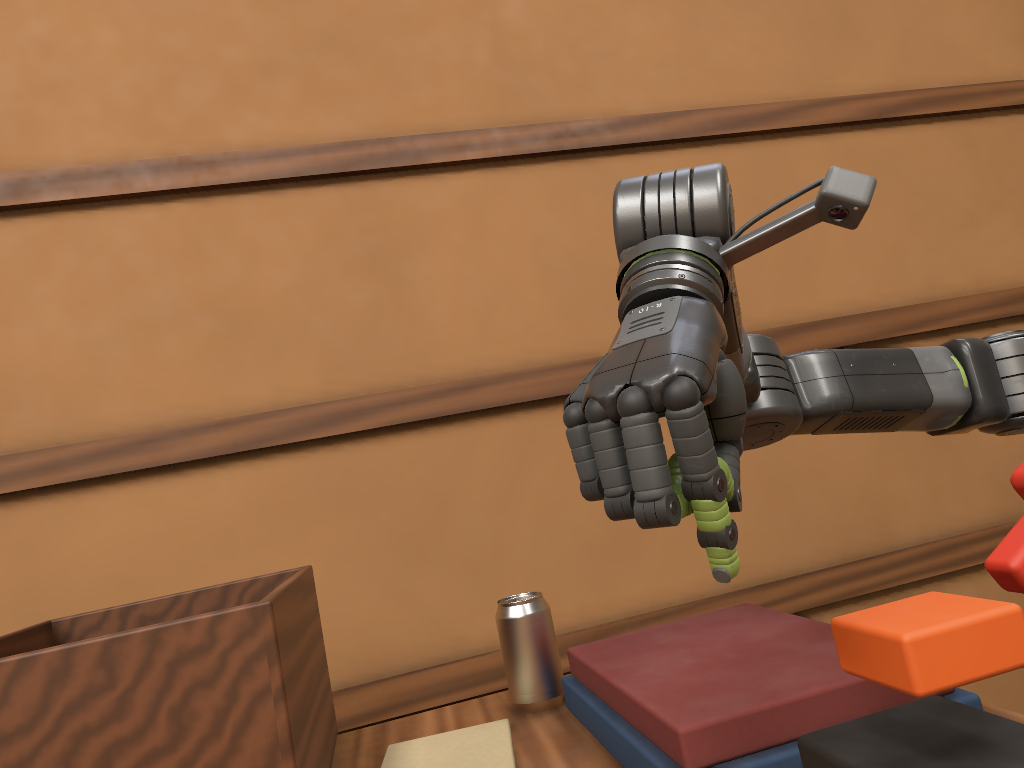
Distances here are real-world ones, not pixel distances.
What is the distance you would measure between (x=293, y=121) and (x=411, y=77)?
0.247 metres

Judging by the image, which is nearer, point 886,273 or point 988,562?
point 988,562

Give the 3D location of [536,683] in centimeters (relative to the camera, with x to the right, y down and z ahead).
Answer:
(2.7, 32.7, 78.6)

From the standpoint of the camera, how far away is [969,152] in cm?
163.5

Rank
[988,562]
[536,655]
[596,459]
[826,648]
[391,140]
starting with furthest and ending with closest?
[391,140] > [536,655] > [826,648] > [988,562] > [596,459]

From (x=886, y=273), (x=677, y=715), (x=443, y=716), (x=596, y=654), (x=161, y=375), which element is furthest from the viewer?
(x=886, y=273)

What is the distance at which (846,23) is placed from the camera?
1.632m

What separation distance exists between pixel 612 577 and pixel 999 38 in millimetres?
1573

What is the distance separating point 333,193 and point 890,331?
1155mm

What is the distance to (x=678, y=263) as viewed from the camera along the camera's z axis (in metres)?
0.403

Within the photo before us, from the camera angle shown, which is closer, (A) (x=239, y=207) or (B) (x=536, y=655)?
(B) (x=536, y=655)

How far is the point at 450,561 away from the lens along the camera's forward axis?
1.271 meters

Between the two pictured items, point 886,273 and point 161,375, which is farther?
point 886,273

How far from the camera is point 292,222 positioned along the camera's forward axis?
1.321 metres

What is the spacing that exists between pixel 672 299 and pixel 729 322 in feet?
0.527

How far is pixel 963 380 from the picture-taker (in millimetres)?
733

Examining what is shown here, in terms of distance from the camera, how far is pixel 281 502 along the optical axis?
123.5 cm

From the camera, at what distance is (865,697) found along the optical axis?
0.518 metres

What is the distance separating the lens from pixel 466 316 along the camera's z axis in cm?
135.2

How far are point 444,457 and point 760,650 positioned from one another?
29.77 inches

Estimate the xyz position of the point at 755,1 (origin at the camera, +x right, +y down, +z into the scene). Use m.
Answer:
(0.540, -0.848, 1.596)

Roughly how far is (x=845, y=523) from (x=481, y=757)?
1.024 metres

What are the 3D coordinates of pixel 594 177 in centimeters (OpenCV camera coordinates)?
(16.6, -41.6, 145.0)
